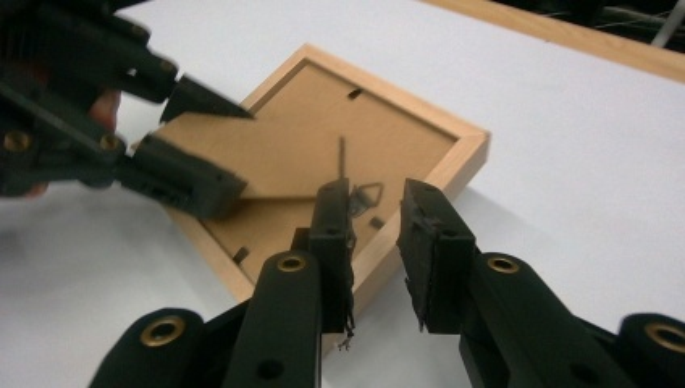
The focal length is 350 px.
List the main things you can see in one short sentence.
I can see a wooden picture frame lying face down, two black grippers and a white tabletop with a wooden edge.
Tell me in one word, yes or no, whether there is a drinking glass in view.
No
How far away does the spot near (299, 104) sit from the point where this was shot? Tell me briefly.
18.7 centimetres or so.
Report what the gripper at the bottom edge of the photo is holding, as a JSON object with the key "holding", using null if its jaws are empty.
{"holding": null}
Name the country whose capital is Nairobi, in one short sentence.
Nairobi is the capital of Kenya.
